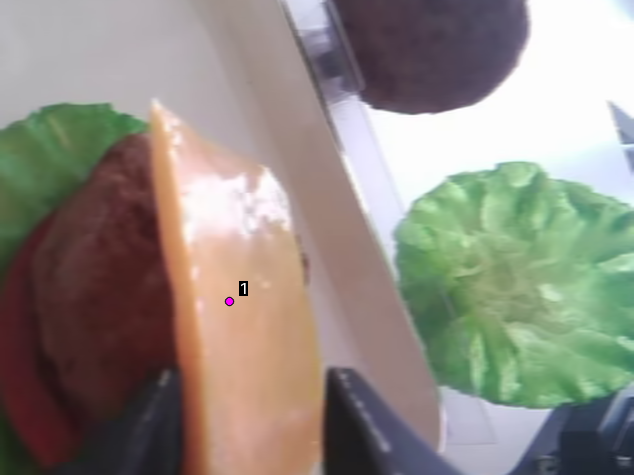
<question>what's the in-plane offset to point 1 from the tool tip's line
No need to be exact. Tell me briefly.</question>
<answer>It needs 0cm to the left and 2cm up.</answer>
